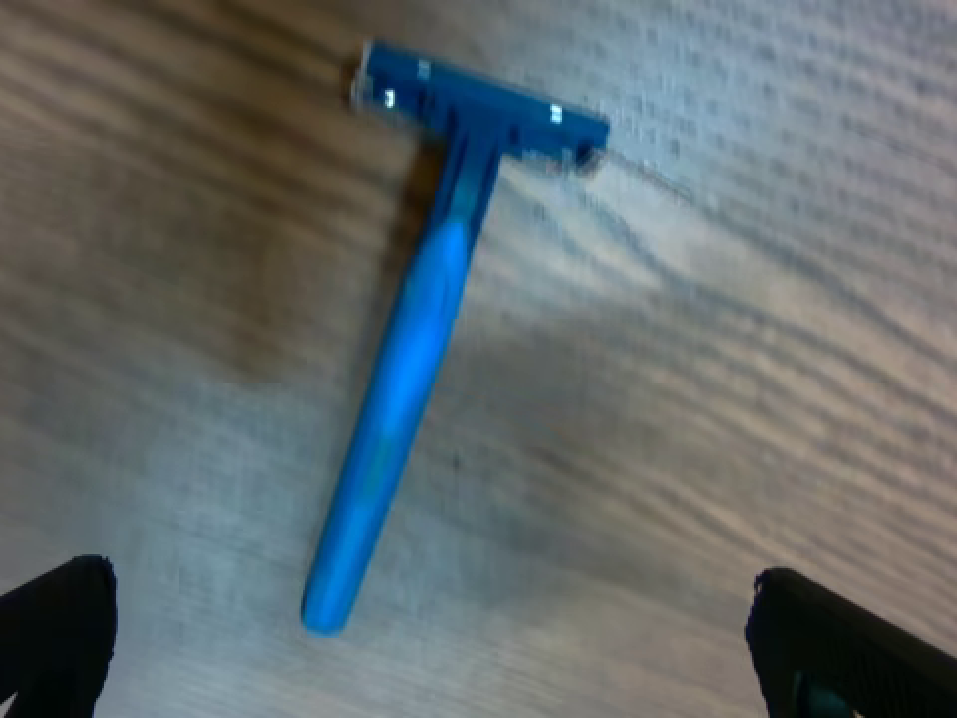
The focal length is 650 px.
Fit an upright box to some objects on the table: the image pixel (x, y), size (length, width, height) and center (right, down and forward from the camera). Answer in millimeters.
1. blue disposable razor: [479, 120]; [112, 42, 21]; [-20, 2, 118] mm

